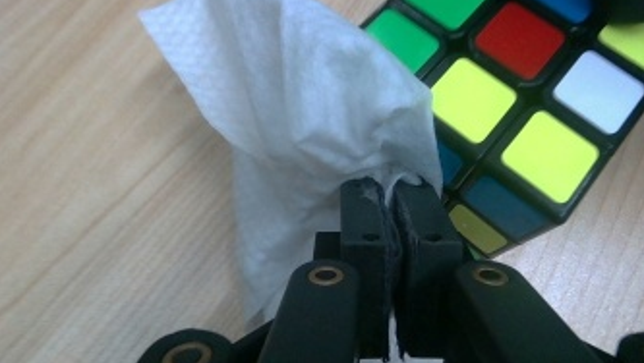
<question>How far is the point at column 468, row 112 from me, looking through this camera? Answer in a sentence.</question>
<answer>Judging by eye, the point at column 468, row 112 is 0.080 meters from the camera.</answer>
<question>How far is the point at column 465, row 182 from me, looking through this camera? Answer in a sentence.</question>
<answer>Judging by eye, the point at column 465, row 182 is 0.079 meters from the camera.</answer>
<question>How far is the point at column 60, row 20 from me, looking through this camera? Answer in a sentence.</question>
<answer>Judging by eye, the point at column 60, row 20 is 0.162 meters from the camera.</answer>
